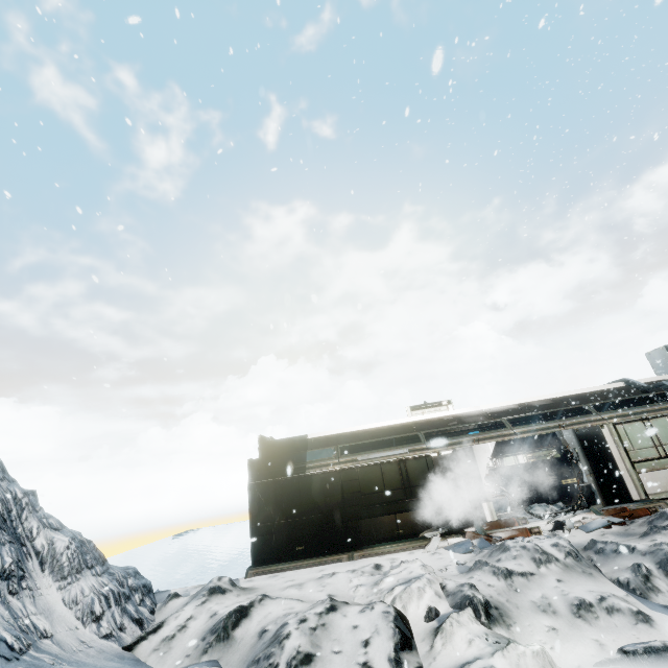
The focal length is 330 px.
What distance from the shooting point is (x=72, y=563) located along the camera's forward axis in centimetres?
818

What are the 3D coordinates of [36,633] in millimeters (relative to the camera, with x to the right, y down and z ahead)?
(-5939, 5959, 6656)

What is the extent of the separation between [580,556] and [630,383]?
1176 centimetres

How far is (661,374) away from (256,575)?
89.3ft

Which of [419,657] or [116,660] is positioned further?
[116,660]

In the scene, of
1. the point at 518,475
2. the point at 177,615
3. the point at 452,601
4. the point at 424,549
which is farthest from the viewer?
the point at 518,475

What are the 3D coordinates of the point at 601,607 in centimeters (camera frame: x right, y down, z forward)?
(533, 545, 664)

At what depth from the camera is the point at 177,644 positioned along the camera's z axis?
7.47m

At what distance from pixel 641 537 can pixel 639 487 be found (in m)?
4.53

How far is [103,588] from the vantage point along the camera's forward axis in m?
8.21

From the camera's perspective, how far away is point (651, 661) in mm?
5566

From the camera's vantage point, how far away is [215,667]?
6.55 meters

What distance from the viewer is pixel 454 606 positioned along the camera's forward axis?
6977 millimetres

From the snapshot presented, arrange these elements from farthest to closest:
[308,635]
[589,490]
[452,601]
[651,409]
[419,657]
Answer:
[651,409], [589,490], [452,601], [308,635], [419,657]

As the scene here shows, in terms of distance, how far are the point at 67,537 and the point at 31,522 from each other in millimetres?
913

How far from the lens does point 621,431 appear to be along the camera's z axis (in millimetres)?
12812

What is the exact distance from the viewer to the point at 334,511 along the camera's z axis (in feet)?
40.7

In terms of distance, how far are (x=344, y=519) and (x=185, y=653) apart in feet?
20.5

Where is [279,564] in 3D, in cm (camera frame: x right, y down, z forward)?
(-187, 784, 1138)

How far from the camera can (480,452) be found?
40.9ft

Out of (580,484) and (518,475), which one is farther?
(518,475)

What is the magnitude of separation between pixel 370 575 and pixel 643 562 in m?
6.55

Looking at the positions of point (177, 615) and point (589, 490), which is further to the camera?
point (589, 490)
